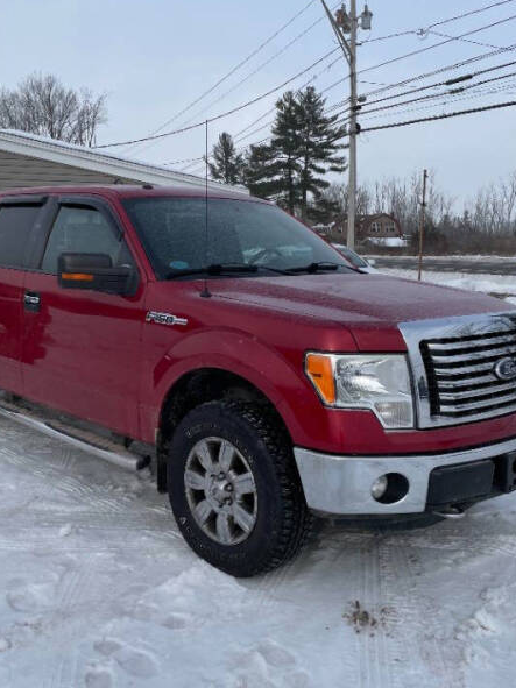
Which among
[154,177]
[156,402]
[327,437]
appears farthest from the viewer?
[154,177]

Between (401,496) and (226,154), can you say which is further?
(226,154)

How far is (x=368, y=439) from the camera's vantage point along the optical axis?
294 centimetres

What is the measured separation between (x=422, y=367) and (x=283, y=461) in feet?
2.32

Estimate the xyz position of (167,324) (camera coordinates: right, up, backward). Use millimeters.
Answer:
(-449, 98, -3570)

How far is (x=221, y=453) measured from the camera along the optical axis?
132 inches

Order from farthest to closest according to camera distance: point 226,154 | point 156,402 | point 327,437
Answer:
point 226,154, point 156,402, point 327,437

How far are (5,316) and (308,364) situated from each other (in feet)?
8.46

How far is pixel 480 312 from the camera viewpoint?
3332 millimetres

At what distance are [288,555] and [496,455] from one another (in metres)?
1.00

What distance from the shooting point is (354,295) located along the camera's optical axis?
347 centimetres

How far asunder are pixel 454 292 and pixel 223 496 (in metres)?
1.56

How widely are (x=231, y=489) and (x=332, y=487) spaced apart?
1.92 ft

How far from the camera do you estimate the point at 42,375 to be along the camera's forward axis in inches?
175

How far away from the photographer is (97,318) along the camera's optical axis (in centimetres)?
399

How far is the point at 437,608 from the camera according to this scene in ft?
10.7

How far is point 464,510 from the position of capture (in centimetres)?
326

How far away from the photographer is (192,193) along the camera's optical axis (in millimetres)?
4480

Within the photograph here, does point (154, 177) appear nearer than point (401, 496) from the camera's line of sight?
No

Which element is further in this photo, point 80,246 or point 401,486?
point 80,246

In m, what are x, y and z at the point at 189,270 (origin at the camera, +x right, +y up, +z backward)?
(-0.36, 0.39, -3.83)

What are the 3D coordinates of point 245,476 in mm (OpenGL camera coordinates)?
(-58, -590, -3263)

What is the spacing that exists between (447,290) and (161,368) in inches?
61.2
